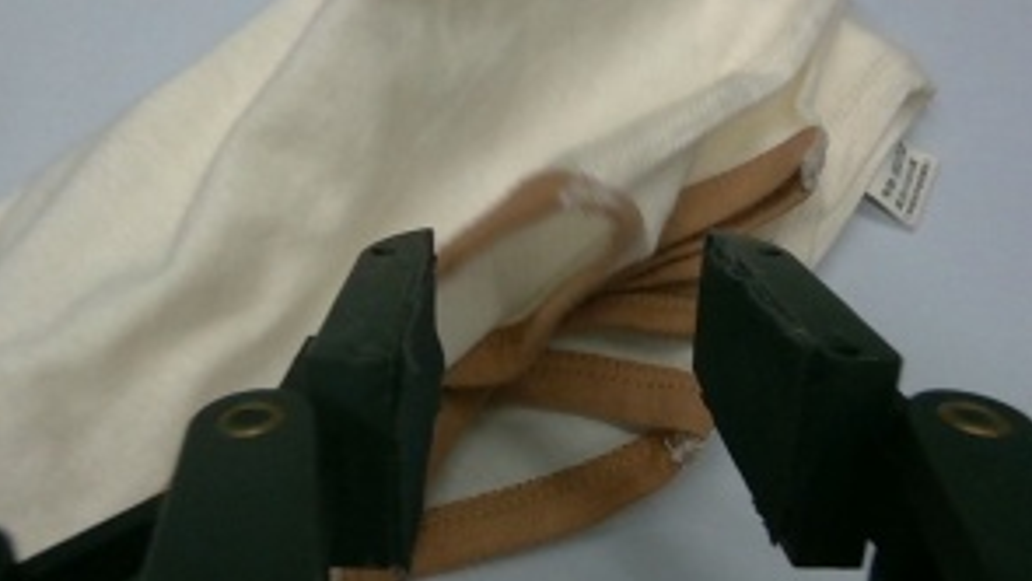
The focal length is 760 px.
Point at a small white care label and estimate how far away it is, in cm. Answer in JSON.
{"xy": [900, 187], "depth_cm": 17.0}
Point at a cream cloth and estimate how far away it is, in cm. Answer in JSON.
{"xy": [564, 29], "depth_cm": 17.3}
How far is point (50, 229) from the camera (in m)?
0.158
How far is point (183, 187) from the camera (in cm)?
16.1
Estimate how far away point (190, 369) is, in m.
0.142
